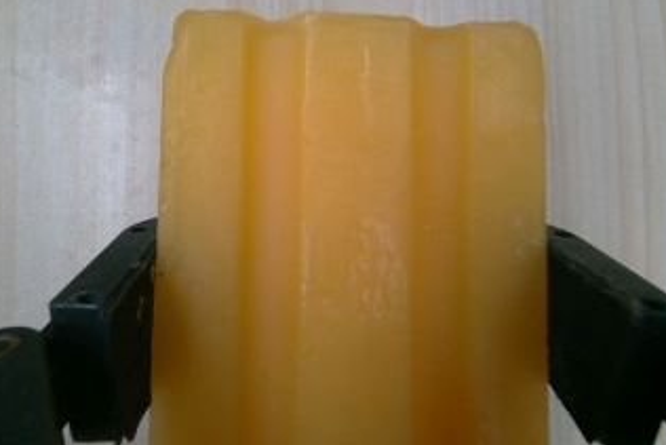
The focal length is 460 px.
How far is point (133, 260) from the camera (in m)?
0.077
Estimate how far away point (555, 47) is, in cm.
18.9
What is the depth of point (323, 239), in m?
0.075
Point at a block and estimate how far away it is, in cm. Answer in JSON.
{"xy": [353, 167], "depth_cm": 7.6}
